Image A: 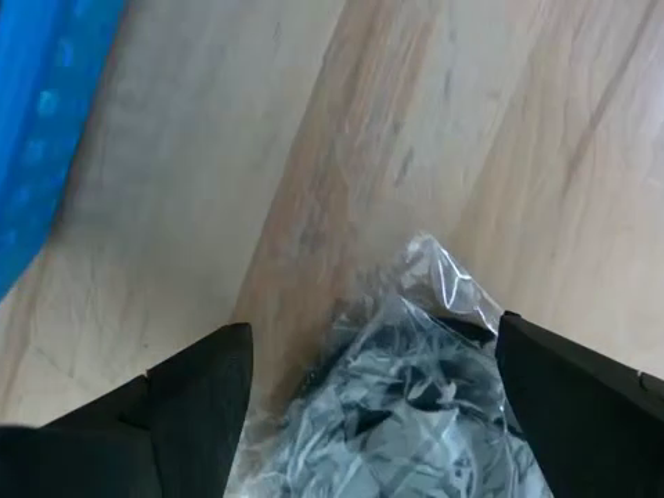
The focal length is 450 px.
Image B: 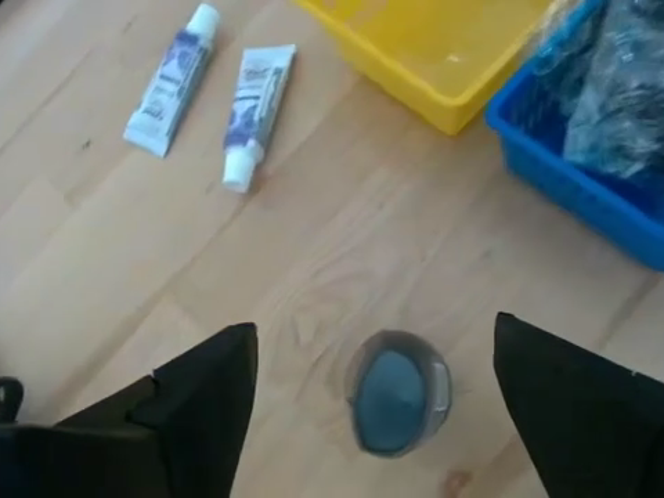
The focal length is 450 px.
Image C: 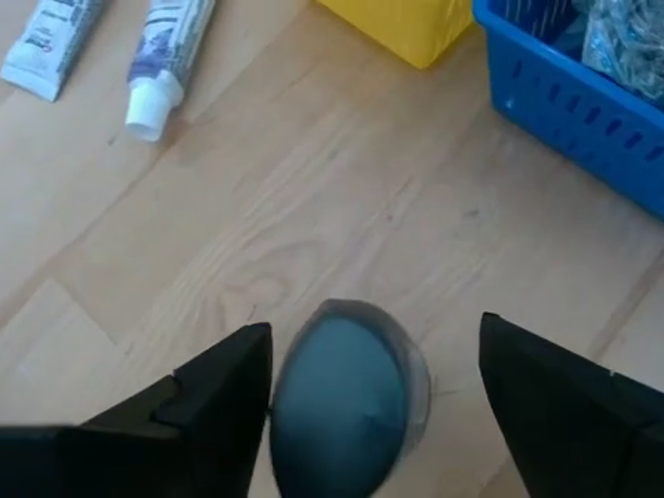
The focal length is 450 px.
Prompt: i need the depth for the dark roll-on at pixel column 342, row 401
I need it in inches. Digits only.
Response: 3.2

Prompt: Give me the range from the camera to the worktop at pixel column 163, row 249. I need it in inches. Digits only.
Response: 7.6

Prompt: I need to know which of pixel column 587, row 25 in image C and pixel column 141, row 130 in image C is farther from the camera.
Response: pixel column 141, row 130 in image C

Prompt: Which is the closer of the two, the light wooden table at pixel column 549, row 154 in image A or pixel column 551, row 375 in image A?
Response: pixel column 551, row 375 in image A

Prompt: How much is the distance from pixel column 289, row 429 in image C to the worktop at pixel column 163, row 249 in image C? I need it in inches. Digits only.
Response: 5.2

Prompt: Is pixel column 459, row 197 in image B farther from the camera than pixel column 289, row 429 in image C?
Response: yes

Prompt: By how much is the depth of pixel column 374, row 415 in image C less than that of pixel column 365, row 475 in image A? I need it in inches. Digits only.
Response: 1.4

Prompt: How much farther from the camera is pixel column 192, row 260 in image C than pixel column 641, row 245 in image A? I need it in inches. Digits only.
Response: 2.5

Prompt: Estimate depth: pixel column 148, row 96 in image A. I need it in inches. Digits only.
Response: 3.8

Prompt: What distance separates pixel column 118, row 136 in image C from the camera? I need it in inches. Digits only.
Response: 8.3

